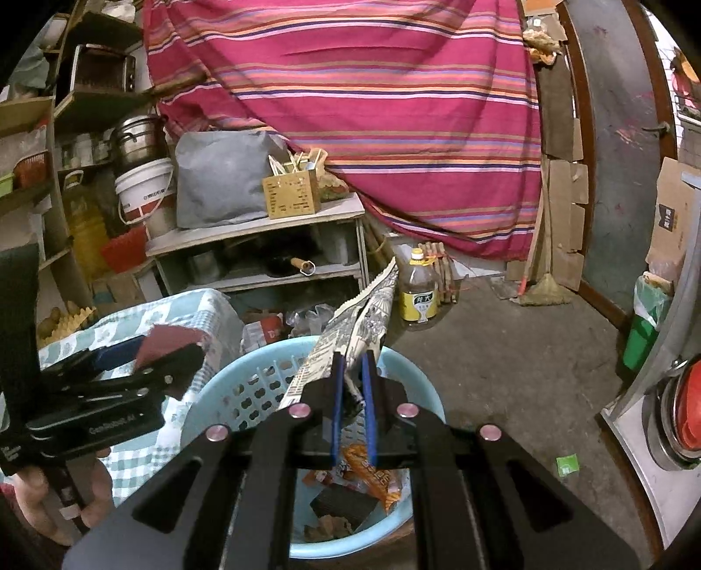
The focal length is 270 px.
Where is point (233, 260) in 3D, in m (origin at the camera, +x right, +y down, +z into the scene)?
(-0.478, -0.111, 1.016)

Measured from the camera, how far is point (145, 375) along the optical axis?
0.107 m

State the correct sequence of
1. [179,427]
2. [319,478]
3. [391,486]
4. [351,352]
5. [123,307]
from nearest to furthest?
[351,352] < [179,427] < [391,486] < [319,478] < [123,307]

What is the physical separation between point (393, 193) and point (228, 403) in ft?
3.317

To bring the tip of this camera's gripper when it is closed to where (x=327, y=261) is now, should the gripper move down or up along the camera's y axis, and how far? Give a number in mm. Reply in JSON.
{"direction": "up", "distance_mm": 127}

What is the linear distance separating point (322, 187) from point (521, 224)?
3.446 feet

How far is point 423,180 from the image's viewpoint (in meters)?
1.051

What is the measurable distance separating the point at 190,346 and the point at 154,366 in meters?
0.034

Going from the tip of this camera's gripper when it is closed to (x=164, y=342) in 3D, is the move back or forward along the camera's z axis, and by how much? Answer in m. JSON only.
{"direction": "forward", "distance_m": 0.040}

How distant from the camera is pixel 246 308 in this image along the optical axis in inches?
42.59

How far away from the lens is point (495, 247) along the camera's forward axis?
1.248 meters

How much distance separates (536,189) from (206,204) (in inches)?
60.09

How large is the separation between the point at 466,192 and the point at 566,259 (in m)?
0.714

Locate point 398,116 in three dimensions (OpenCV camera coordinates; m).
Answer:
(0.191, -0.695, 0.924)

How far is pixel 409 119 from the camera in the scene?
0.928 metres

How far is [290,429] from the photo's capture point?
0.224 ft

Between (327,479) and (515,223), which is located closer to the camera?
(327,479)

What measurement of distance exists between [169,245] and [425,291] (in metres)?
0.995

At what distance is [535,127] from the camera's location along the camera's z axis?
94.9cm

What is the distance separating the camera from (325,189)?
34.28 inches

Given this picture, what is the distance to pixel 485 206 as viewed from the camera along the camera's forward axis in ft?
3.687

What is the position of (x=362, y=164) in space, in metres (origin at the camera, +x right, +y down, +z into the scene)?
(0.041, -0.496, 1.008)

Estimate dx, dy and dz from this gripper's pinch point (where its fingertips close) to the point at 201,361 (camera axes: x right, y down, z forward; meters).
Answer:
(-0.103, 0.013, 0.029)

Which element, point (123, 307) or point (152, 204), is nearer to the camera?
point (123, 307)

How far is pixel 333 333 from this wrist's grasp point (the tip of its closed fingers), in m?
0.026

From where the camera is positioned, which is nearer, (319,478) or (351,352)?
(351,352)

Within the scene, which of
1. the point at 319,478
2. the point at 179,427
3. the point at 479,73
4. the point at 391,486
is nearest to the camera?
the point at 179,427
